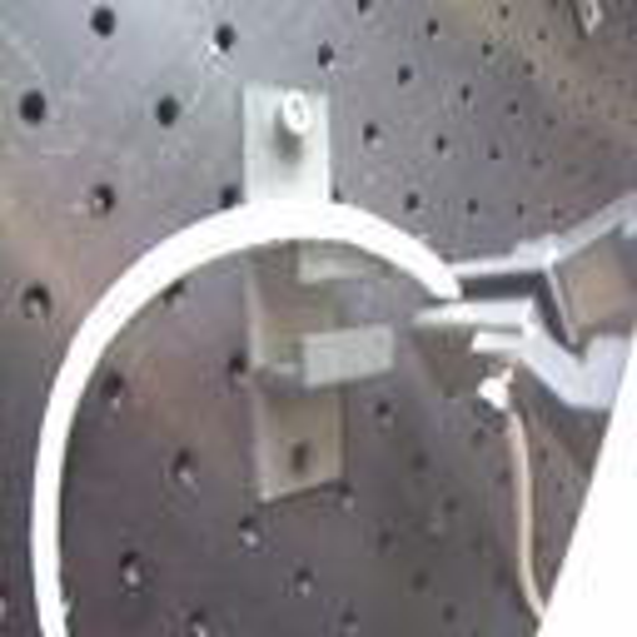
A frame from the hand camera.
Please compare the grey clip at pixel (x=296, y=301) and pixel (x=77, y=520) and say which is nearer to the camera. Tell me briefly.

Pixel (x=77, y=520), I think.

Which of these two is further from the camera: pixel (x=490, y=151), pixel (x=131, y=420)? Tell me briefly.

The more distant is pixel (x=490, y=151).

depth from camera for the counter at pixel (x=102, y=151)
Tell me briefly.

Looks like 119 millimeters.

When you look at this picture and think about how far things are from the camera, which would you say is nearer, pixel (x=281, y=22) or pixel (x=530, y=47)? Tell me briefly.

Pixel (x=281, y=22), it seems.

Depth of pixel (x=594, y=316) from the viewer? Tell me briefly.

It's roughly 116 millimeters from the lens.

